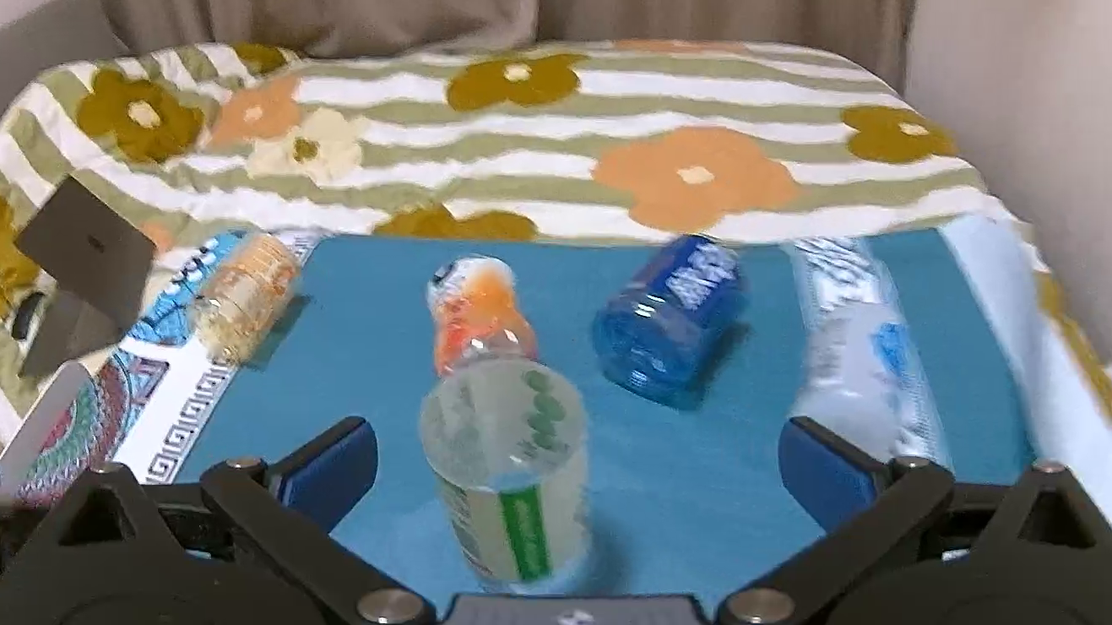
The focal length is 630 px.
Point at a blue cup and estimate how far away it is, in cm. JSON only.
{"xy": [670, 317], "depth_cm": 33.2}
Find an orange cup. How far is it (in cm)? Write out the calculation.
Location: (476, 313)
Endpoints: (432, 321), (518, 304)
Apparent size = √((518 - 432)² + (321 - 304)²) = 88 px
Physical size ≈ 5.0 cm
Depth = focal length × physical size / apparent size = 630 × 5.0 / 88 = 35.8 cm
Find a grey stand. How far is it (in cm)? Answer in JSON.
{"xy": [88, 271], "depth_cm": 67.5}
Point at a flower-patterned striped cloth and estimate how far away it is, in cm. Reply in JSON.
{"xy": [531, 136], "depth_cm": 101.0}
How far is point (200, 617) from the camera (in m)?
0.048
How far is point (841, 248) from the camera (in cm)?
46.4
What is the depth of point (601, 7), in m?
1.404
